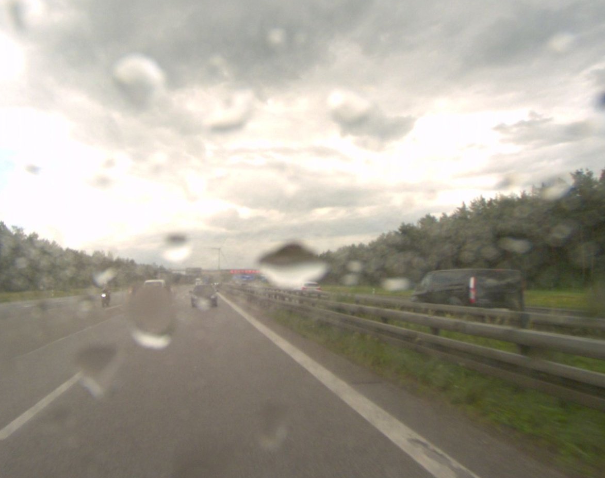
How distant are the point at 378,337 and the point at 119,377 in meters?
4.72

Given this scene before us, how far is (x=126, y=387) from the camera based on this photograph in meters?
6.75

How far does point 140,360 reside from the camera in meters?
9.27

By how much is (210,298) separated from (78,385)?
79.6 ft

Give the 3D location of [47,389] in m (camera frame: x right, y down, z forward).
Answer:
(-3.97, 2.31, 6.40)

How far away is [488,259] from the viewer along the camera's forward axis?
267 ft

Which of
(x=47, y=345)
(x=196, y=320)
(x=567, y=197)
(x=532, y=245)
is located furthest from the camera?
(x=532, y=245)

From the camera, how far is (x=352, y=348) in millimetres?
9675

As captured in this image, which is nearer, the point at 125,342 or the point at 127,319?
the point at 125,342

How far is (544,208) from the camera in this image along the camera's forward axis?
7170 centimetres

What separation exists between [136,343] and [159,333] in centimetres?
238

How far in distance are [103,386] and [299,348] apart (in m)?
5.00

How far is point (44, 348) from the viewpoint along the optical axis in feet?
35.1

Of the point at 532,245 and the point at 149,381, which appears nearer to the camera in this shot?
the point at 149,381

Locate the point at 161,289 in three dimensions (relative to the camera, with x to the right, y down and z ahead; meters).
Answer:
(-11.10, 3.84, 34.27)

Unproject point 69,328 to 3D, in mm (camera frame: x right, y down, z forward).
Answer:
(-8669, 3265, 15614)

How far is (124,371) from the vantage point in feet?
26.3

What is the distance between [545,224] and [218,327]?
6497cm

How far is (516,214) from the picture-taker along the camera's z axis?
77.2 meters

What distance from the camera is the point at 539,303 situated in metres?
14.0

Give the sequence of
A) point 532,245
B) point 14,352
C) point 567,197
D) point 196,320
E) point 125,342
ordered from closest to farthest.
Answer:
point 14,352 < point 125,342 < point 196,320 < point 567,197 < point 532,245

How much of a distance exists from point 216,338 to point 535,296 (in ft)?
27.8
